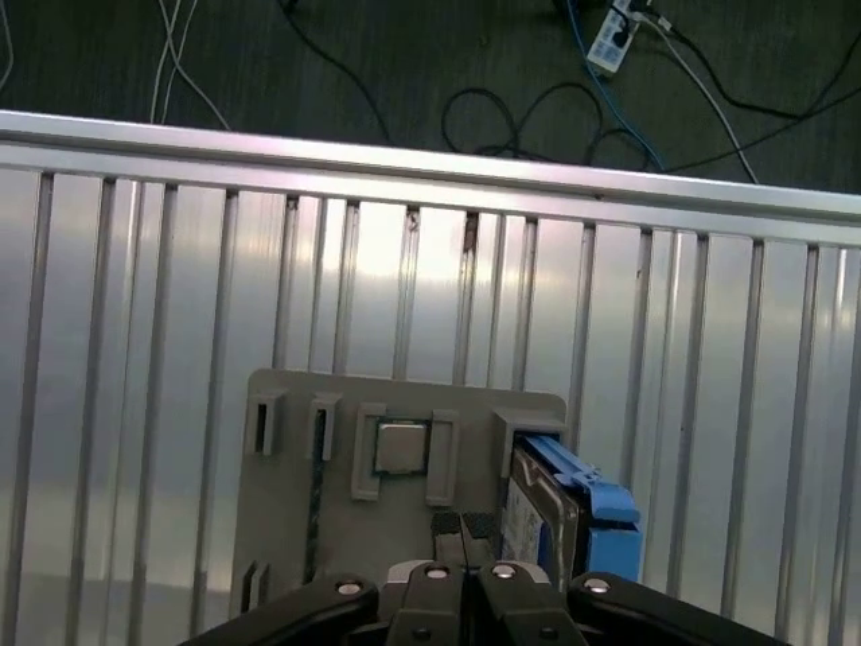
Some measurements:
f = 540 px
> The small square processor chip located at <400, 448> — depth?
It's 33.6 cm away.
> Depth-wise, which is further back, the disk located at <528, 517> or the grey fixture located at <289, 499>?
The grey fixture is more distant.
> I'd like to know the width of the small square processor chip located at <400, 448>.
Something like 3.2 cm.
